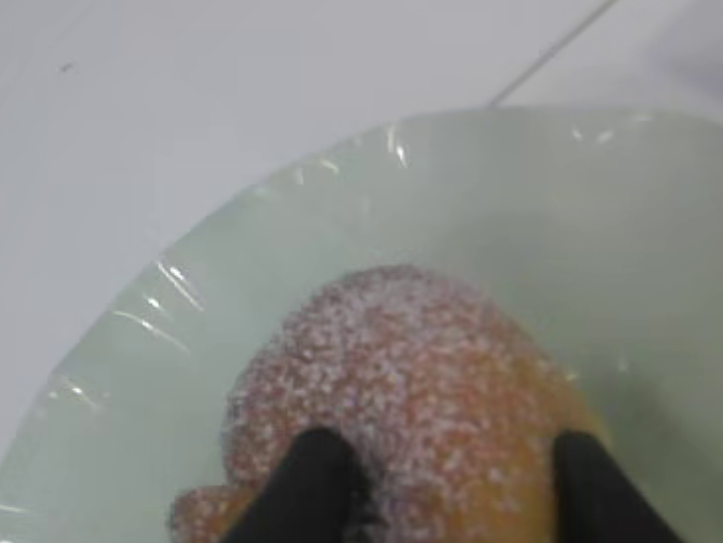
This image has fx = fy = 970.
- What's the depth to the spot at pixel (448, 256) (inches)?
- Maybe 9.8 inches.
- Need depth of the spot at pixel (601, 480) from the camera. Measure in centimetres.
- 10.2 centimetres or so.
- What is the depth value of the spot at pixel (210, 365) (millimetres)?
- About 244 millimetres.
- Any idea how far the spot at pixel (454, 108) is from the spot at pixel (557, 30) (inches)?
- It's about 1.7 inches.
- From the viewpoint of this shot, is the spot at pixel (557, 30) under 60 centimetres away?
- yes
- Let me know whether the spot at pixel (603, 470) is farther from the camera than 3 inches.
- yes
